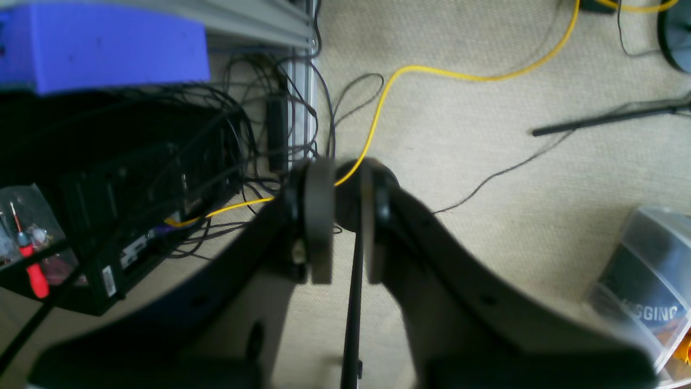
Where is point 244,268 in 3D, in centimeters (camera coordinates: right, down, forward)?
(-2.3, 1.7, 6.8)

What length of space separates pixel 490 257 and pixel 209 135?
2.756ft

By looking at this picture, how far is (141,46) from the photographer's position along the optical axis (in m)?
0.17

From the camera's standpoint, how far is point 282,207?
0.298 ft

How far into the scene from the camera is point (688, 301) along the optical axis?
0.69 metres

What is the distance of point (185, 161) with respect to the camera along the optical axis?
57.9 centimetres

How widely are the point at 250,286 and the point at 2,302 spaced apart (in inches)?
66.61

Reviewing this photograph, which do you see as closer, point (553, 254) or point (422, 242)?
point (422, 242)

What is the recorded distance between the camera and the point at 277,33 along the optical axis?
0.44 metres

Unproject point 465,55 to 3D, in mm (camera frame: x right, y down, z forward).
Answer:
(280, -326, 691)

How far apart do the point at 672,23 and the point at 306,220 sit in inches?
37.65

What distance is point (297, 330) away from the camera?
108.2cm

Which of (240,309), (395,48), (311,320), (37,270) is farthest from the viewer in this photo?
(311,320)

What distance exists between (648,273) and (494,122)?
0.58 meters

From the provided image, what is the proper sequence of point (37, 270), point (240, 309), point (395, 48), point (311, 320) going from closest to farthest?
point (240, 309) < point (37, 270) < point (395, 48) < point (311, 320)

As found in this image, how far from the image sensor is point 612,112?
27.71 inches

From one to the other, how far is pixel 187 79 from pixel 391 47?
59.8cm

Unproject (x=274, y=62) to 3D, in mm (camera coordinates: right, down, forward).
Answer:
(-173, -322, 720)

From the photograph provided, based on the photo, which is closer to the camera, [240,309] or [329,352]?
[240,309]

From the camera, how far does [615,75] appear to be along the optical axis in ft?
2.21

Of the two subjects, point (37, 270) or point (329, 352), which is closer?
point (37, 270)

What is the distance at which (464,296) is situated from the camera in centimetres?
5.8

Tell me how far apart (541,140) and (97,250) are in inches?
36.69
